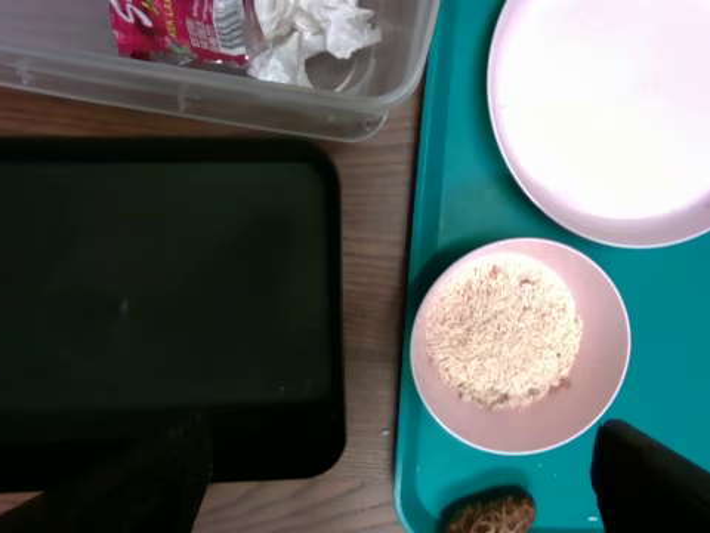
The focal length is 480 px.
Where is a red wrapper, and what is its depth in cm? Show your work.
Location: (181, 31)
Edge pixels: (114, 32), (261, 32)
Span in pixels = 261 - 114 = 147 px
True span ≈ 6.5 cm
Distance from the camera = focal length · true span / span in pixels = 480 · 6.5 / 147 = 21.2 cm
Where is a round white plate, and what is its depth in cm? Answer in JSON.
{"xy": [647, 88], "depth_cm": 28.6}
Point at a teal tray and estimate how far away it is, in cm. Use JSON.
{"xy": [695, 286], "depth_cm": 30.9}
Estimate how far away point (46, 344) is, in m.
0.281
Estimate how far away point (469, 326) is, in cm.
28.6
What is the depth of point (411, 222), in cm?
29.2
